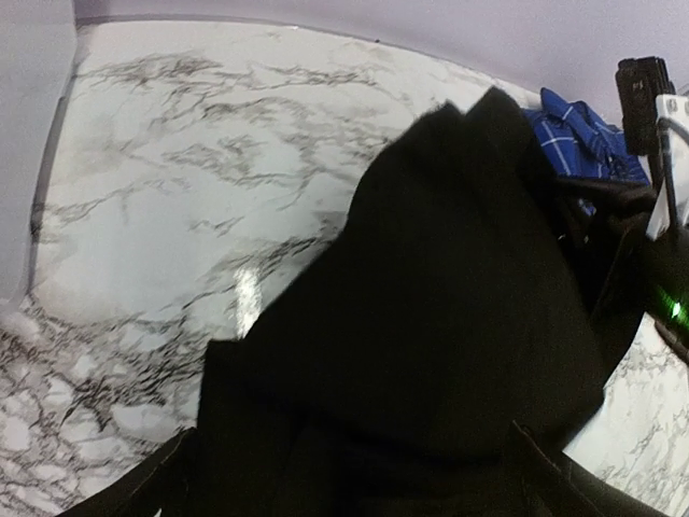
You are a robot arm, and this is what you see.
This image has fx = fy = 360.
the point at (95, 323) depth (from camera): 17.6 centimeters
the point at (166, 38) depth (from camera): 24.8 centimeters
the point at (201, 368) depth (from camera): 19.3 centimeters
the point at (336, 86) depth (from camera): 29.2 centimeters
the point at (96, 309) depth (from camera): 17.8 centimeters
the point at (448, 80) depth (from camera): 35.5 centimeters
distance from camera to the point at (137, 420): 17.0 centimeters
